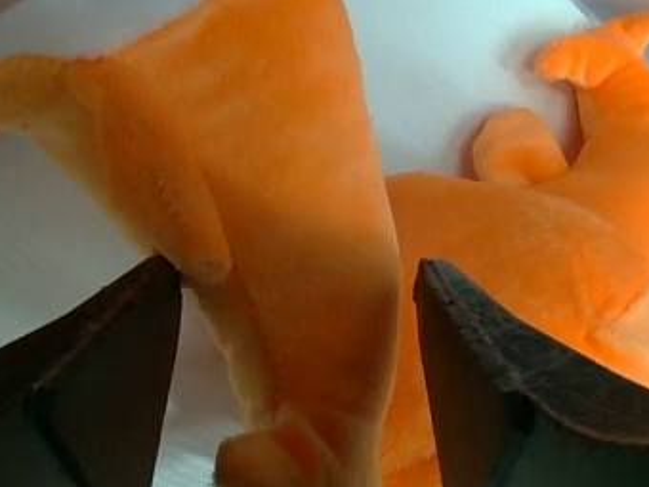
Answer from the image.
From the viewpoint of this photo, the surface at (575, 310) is 7.0 in away.
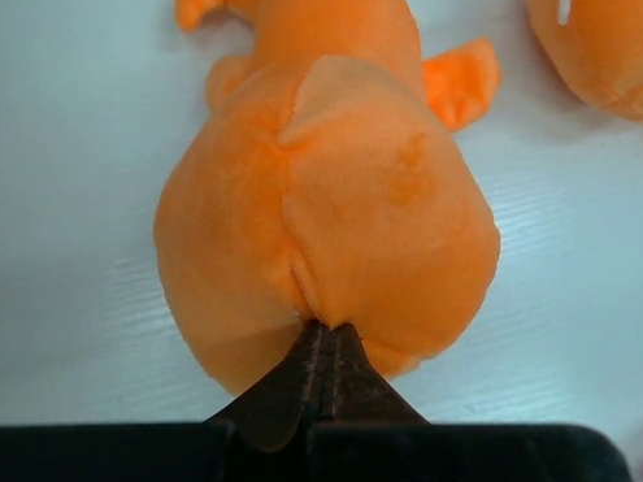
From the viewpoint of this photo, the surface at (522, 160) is 10.7 in away.
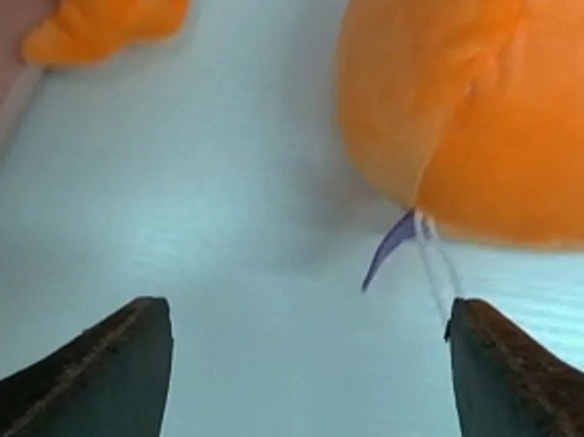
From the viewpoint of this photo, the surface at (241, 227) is 11.2 in away.
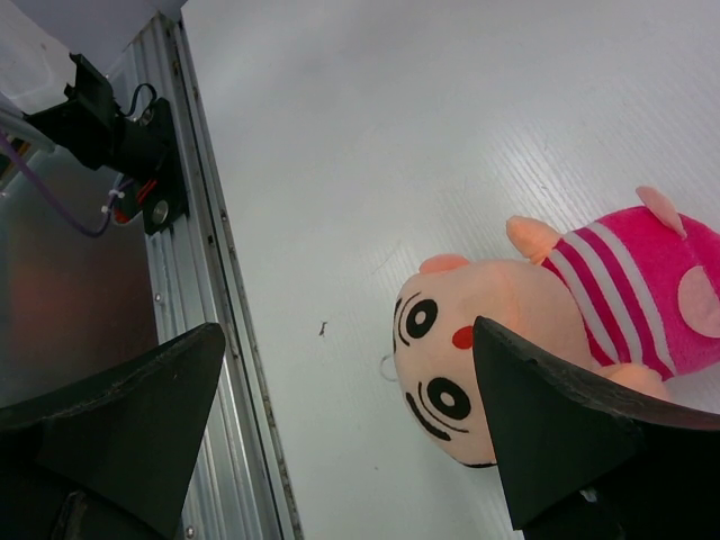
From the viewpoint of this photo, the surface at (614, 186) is 10.9 in away.
